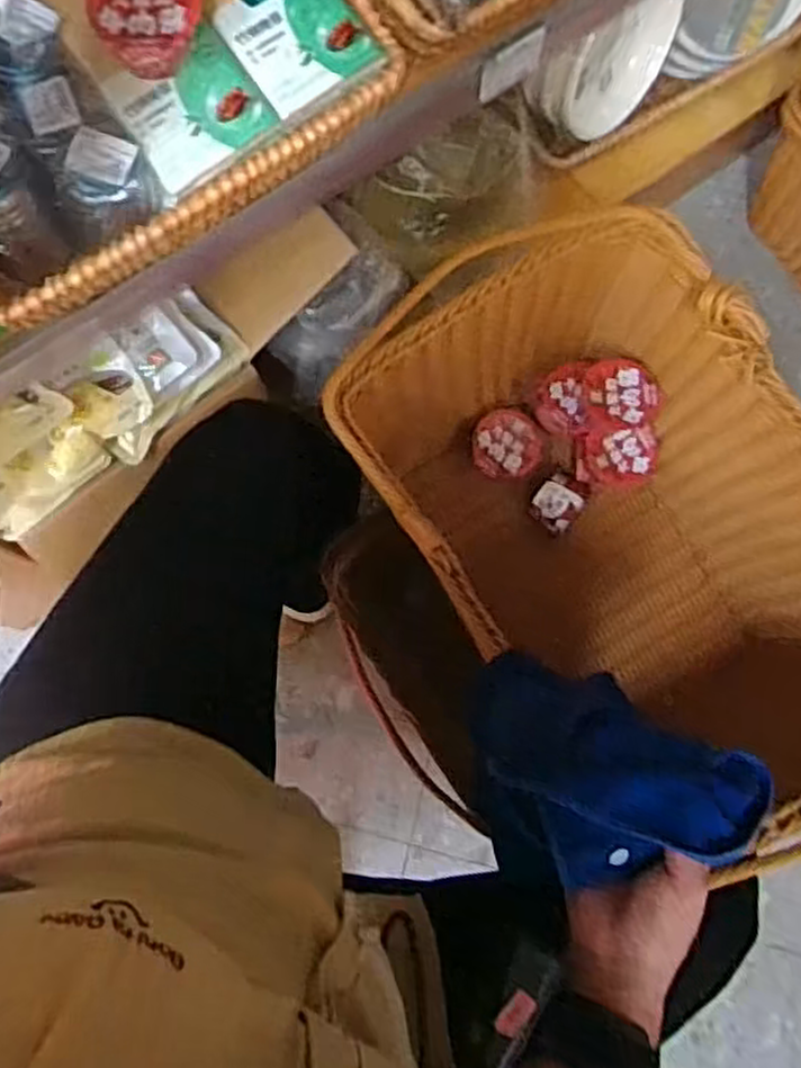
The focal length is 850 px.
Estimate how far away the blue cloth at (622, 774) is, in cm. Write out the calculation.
Opposite edges: (480, 774), (771, 774)
Real size ≈ 18.6 cm
Apparent size = 771 - 480 = 291 px
Distance = focal length * real size / apparent size = 850 * 18.6 / 291 = 54.3 cm
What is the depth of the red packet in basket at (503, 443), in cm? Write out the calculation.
Opposite edges: (470, 443), (545, 443)
Real size ≈ 7.7 cm
Apparent size = 545 - 470 = 75 px
Distance = focal length * real size / apparent size = 850 * 7.7 / 75 = 87.3 cm
